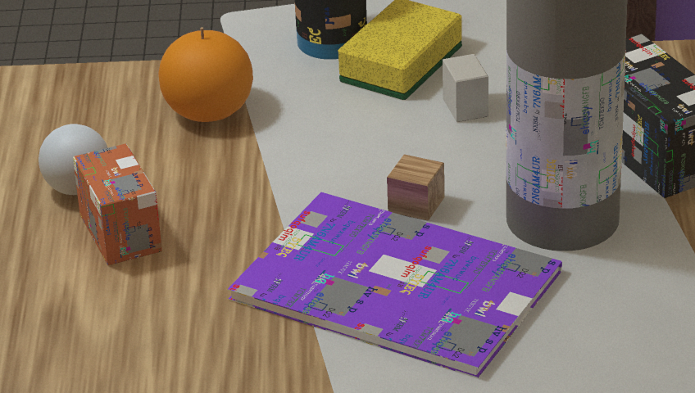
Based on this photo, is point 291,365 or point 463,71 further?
point 463,71

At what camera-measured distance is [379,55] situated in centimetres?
199.2

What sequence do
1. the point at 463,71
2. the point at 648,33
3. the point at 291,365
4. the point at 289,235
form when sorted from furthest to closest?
the point at 648,33 → the point at 463,71 → the point at 289,235 → the point at 291,365

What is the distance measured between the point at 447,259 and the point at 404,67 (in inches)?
9.66

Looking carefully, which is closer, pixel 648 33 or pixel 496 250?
pixel 496 250

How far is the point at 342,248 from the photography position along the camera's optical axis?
180.6 cm

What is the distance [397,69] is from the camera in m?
1.978

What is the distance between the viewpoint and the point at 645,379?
5.512 feet

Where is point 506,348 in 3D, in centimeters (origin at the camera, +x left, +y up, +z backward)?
(-11.5, -11.0, -171.5)

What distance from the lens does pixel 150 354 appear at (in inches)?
67.91

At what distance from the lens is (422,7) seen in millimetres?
2055

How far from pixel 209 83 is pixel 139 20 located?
1.954m

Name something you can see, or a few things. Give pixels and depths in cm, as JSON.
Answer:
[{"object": "ball", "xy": [63, 154], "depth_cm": 186.1}, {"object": "cube", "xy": [415, 187], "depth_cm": 183.5}]

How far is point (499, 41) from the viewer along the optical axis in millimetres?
2067

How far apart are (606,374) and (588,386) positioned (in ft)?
0.061

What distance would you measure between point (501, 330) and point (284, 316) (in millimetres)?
163

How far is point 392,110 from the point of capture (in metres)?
1.982

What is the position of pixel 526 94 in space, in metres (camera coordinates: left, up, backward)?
(-0.132, 0.075, -1.744)
